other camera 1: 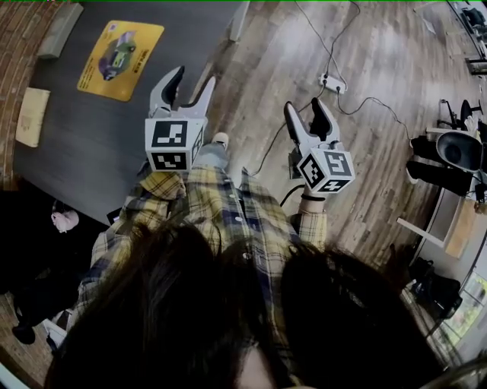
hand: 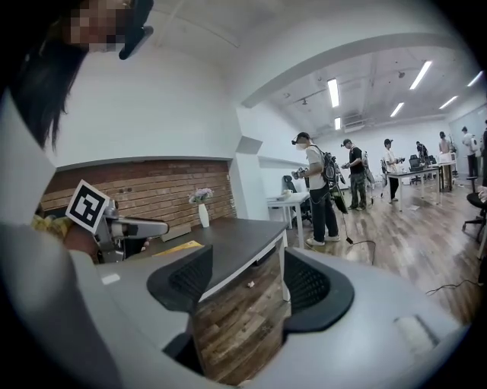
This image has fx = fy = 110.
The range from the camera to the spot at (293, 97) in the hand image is 226 centimeters.
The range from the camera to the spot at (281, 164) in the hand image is 260 centimeters.
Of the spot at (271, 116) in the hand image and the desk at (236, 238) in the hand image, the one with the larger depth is the spot at (271, 116) in the hand image.
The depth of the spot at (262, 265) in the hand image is 137 centimeters.
